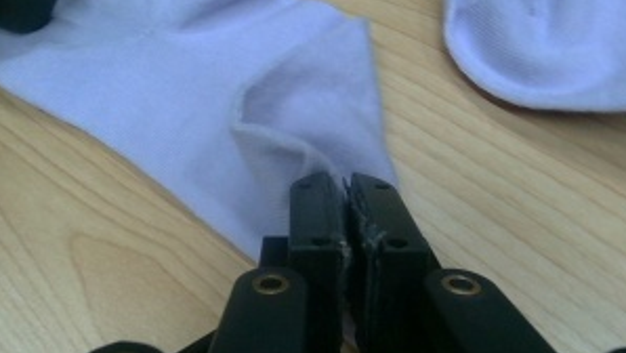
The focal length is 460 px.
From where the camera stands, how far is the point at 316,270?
74mm

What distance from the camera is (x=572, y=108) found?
127mm

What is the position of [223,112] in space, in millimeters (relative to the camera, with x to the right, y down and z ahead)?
(-25, -18, 126)

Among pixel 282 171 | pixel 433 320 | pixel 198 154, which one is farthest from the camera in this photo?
pixel 198 154

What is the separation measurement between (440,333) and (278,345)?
2.2cm

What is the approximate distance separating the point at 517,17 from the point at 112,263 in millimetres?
135

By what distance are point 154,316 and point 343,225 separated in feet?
0.189

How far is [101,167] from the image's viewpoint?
129 mm

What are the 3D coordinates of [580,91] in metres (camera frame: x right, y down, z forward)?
(0.074, -0.023, 0.130)

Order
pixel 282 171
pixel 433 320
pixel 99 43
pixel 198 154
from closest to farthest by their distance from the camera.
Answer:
pixel 433 320, pixel 282 171, pixel 198 154, pixel 99 43

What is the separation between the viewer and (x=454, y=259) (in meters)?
0.117

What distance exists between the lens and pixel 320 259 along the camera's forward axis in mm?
74

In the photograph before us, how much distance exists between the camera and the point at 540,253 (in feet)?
0.388

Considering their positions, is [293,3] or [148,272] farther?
[293,3]

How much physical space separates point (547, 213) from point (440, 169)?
0.030 metres

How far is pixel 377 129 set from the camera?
125 mm

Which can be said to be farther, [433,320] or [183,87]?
[183,87]

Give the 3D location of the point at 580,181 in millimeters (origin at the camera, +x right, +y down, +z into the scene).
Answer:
(74, 2, 129)

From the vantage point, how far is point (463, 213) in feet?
0.406

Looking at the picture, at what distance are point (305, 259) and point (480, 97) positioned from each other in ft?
0.308

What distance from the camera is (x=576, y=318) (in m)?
0.110

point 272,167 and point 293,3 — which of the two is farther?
point 293,3

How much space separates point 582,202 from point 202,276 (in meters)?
0.103
